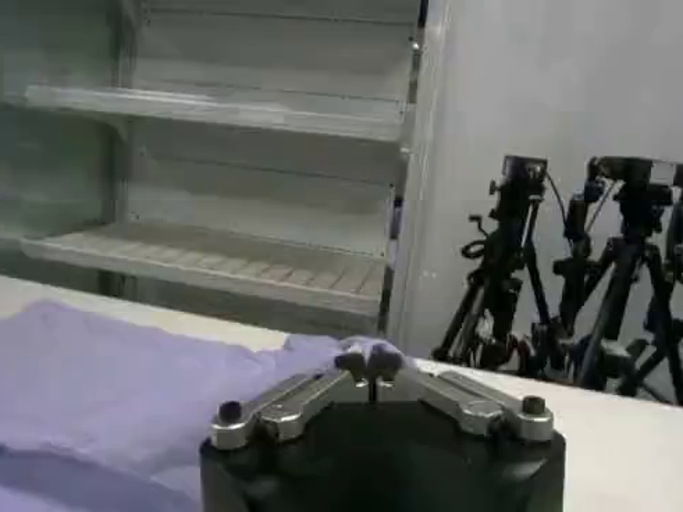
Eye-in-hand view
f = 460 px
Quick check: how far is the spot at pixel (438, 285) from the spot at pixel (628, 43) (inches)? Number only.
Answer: 34.1
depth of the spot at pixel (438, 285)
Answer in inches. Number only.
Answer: 56.1
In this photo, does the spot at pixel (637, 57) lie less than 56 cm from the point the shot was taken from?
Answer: No
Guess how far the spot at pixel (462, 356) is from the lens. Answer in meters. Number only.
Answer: 1.010
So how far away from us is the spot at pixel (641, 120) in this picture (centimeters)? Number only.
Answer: 129.8
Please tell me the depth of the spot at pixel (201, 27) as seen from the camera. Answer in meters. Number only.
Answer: 1.348
